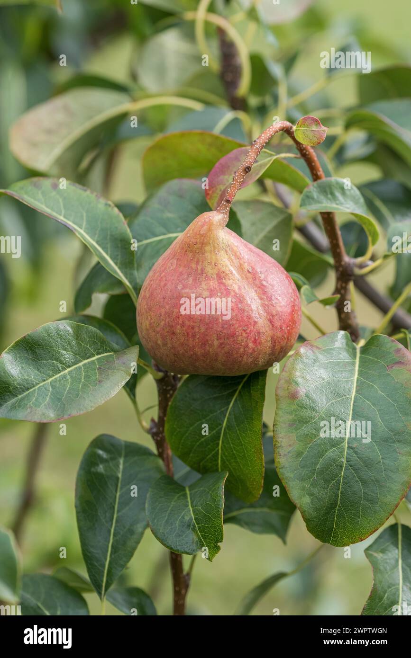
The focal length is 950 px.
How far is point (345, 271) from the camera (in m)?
0.45
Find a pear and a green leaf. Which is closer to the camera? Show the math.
Pear: pixel (217, 304), depth ≈ 37.7 cm
Green leaf: pixel (113, 505), depth ≈ 45.7 cm
Comparison: 37.7 < 45.7
Closer to the camera: pear
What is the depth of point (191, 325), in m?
0.37
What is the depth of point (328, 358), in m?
0.40
